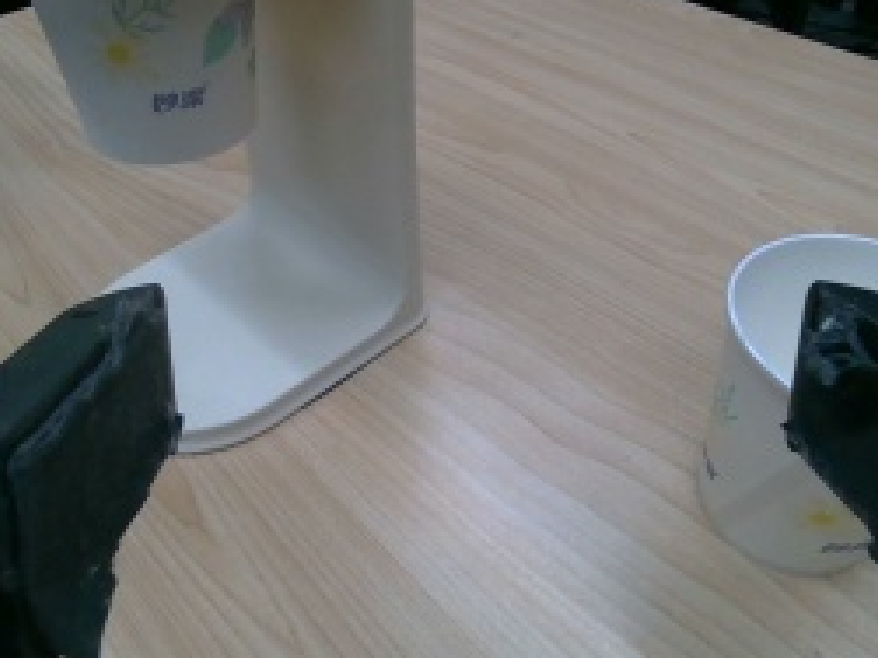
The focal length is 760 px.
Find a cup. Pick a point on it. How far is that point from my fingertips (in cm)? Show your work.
Where the fingertips would meet: at (475, 306), depth ≈ 11.2 cm
Cup: at (145, 1), depth ≈ 18.8 cm
Ahead = object depth − fingertip depth = 18.8 − 11.2 = 7.6 cm
Right of the fingertips ≈ -7.6 cm
Down from the fingertips ≈ -7.1 cm
Straight-line distance = √(ahead² + right² + down²) = √(7.6² + (-7.6)² + (-7.1)²) = 12.9 cm
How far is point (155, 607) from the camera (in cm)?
22.3
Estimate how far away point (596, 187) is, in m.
0.38
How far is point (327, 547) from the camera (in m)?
0.24
